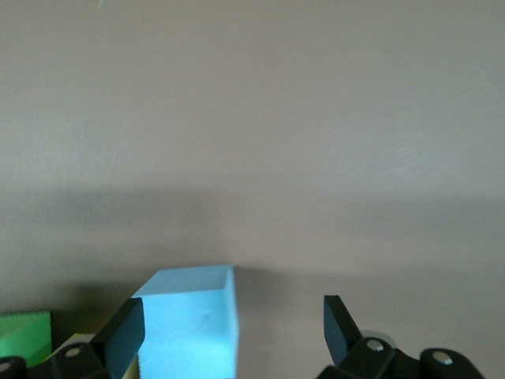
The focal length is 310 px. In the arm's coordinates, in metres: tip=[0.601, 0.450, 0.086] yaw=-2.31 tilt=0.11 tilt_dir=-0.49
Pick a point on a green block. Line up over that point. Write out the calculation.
Green block: pixel (25, 332)
Where the gripper would land: (243, 262)
Gap right in the image ≈ -0.159 m
Gap up in the image ≈ -0.044 m
Image right, in the arm's axes = (cos(yaw), sin(yaw)) = (cos(-2.31), sin(-2.31)) = (-0.674, -0.739)
Image up, in the arm's axes = (-sin(yaw), cos(yaw)) = (0.739, -0.674)
Move = gap right * image right + gap up * image up = -0.159 * (-0.674, -0.739) + (-0.044) * (0.739, -0.674) = (0.075, 0.147) m
New position = tip + move = (0.601, 0.450) + (0.075, 0.147) = (0.676, 0.597) m
Length of the move = sqrt(0.075^2 + 0.147^2) = 0.165 m
Lined up before moving (within 0.02 m)? 0.165 >= 0.02, so no
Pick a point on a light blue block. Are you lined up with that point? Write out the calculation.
Light blue block: pixel (190, 304)
Where the gripper would land: (243, 262)
Gap right in the image ≈ -0.030 m
Gap up in the image ≈ -0.011 m
Image right, in the arm's axes = (cos(yaw), sin(yaw)) = (cos(-2.31), sin(-2.31)) = (-0.674, -0.739)
Image up, in the arm's axes = (-sin(yaw), cos(yaw)) = (0.739, -0.674)
Move = gap right * image right + gap up * image up = -0.030 * (-0.674, -0.739) + (-0.011) * (0.739, -0.674) = (0.012, 0.030) m
New position = tip + move = (0.601, 0.450) + (0.012, 0.030) = (0.613, 0.480) m
Length of the move = sqrt(0.012^2 + 0.030^2) = 0.032 m
Lined up (within 0.02 m)? 0.032 >= 0.02, so no
